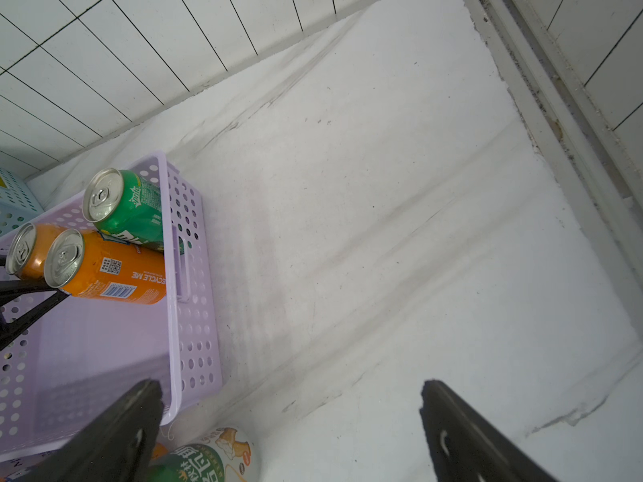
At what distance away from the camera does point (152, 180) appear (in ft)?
1.041

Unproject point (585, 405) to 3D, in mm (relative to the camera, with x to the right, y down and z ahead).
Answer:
(186, 110, 216)

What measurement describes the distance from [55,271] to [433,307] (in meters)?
0.356

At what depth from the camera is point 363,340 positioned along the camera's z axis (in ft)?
0.852

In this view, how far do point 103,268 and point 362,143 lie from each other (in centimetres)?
30.0

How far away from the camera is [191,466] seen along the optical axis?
7.49 inches

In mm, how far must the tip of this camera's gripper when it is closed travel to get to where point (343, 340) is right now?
177

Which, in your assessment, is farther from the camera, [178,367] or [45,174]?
[45,174]

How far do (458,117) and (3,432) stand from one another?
649 millimetres

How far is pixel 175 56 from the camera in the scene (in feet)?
1.314

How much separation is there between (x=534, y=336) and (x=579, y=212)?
0.105 m

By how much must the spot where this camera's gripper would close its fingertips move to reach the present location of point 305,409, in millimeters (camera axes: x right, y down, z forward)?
(-6, 98, 161)

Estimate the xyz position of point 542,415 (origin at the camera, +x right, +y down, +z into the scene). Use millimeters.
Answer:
(161, 120, 219)

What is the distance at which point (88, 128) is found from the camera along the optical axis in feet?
1.542

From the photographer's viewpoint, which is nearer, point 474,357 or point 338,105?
point 474,357

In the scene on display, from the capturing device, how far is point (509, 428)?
221mm

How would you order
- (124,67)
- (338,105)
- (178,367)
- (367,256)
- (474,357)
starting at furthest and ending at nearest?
(124,67) > (338,105) > (367,256) > (474,357) > (178,367)

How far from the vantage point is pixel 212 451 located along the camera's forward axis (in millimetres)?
213

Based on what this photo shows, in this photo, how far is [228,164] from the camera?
360 mm

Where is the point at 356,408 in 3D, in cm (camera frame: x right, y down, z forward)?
(2.9, 14.0, 24.6)

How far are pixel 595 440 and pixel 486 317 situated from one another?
9.2cm

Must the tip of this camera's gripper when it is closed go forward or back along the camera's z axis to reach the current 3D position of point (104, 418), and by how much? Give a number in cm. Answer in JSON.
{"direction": "back", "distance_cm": 2.7}

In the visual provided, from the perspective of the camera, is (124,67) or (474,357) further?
(124,67)

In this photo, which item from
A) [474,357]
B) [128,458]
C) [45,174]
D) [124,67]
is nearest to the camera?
[128,458]

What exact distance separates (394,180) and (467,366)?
17.1 cm

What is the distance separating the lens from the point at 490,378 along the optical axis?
9.11 inches

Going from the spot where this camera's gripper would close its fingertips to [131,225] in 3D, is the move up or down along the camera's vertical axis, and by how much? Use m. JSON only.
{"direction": "up", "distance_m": 0.065}
